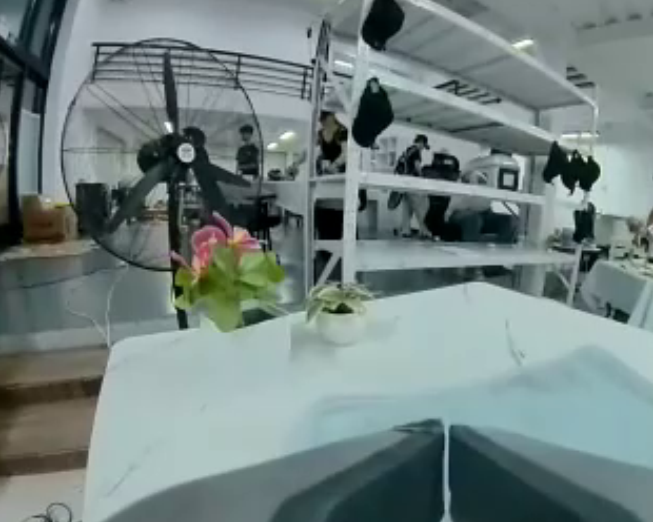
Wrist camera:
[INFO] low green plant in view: yep
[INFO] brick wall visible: nope
